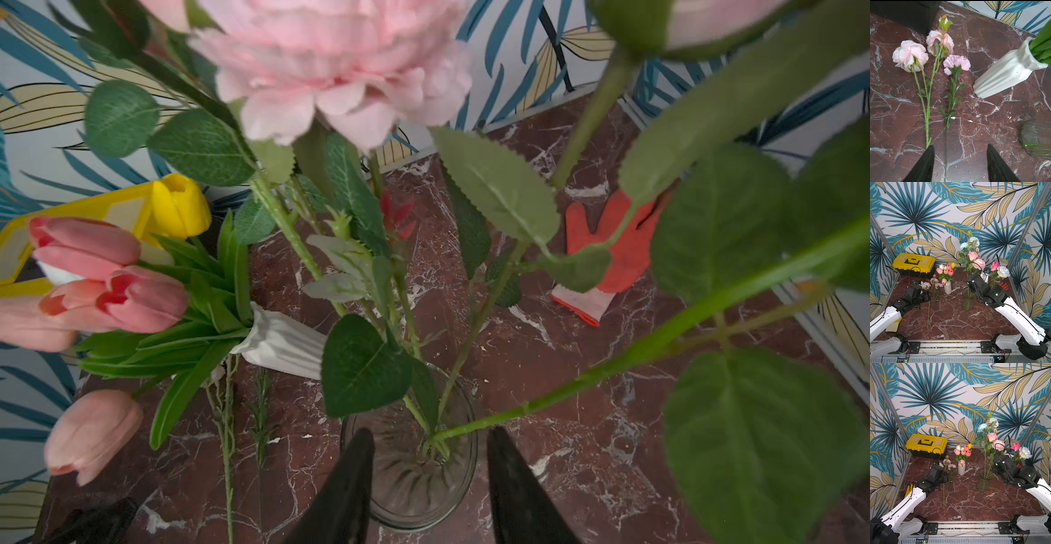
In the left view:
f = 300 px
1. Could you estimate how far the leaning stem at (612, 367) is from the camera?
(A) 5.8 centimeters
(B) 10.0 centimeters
B
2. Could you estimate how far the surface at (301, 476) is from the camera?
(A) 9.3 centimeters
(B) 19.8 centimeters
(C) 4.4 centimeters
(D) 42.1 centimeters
D
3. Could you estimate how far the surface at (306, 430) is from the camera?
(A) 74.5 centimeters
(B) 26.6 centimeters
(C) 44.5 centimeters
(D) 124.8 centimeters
C
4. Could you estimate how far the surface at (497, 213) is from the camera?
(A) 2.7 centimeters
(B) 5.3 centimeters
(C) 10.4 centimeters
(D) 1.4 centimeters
C
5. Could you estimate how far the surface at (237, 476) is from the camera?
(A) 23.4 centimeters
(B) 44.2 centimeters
B
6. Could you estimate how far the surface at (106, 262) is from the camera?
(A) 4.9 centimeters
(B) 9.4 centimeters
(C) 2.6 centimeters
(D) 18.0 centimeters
D
